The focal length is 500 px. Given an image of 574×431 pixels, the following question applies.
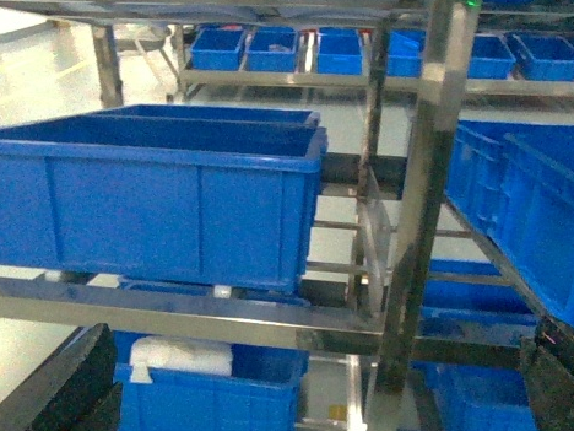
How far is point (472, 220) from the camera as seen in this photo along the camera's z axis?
903 millimetres

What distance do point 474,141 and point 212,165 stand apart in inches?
22.76

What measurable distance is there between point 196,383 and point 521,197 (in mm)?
584

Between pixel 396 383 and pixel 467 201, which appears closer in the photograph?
pixel 396 383

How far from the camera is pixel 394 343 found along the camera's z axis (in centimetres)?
55.6

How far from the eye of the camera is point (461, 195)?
3.244ft

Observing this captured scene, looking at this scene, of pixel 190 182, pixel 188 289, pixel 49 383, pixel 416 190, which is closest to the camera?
pixel 49 383

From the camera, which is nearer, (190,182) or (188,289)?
(190,182)

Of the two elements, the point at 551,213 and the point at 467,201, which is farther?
the point at 467,201

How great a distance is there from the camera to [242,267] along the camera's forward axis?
0.610 metres

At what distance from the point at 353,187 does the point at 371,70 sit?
0.280 metres

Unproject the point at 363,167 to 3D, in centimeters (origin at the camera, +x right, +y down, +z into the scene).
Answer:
(18.6, -11.6, 121.5)

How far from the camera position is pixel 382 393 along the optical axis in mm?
601

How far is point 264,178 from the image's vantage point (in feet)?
1.862

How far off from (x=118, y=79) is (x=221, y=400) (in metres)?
0.790

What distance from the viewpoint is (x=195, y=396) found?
830 mm

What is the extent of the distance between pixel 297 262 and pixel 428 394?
0.907m

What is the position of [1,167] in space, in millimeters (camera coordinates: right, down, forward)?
(-350, -59, 604)

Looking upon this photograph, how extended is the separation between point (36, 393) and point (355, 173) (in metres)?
1.188

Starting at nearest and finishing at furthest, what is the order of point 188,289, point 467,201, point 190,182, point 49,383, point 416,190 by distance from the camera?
point 49,383
point 416,190
point 190,182
point 188,289
point 467,201

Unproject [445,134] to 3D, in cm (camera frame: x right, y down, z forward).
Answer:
(14.2, -7.2, 44.7)

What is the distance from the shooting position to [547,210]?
61.7 centimetres

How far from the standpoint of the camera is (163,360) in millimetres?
824
